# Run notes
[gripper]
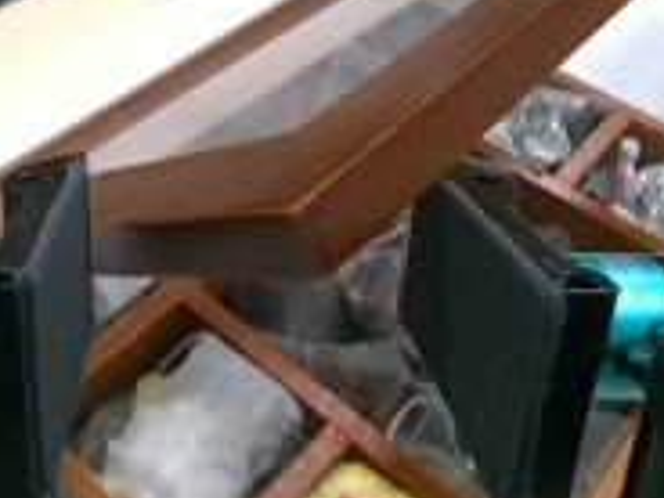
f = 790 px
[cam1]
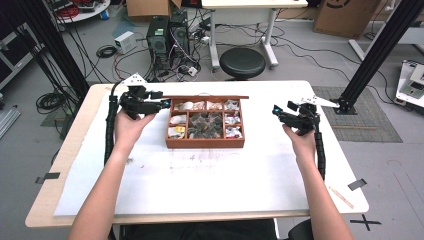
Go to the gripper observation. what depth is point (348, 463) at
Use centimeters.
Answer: 21.8 cm
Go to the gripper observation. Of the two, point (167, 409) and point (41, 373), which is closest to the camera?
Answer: point (41, 373)
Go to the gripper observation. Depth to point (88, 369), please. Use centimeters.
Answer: 21.4 cm
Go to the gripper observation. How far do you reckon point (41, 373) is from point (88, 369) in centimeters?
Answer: 14.0 cm
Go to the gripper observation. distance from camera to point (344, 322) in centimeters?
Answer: 24.6 cm
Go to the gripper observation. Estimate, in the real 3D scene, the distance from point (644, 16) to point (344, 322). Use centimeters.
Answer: 33.3 cm
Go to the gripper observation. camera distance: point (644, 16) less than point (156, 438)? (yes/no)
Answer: no
